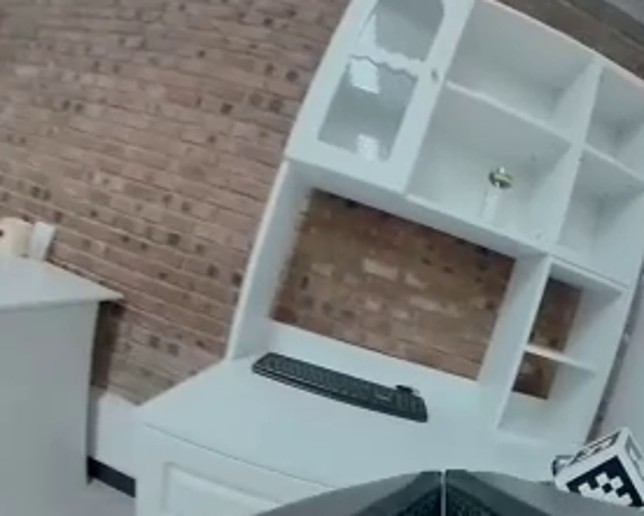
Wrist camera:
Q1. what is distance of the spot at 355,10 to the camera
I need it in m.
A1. 0.854 m.

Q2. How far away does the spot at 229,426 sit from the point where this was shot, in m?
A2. 0.581 m.

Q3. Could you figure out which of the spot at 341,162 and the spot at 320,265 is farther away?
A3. The spot at 320,265.

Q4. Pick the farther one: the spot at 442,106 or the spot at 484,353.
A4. The spot at 484,353.

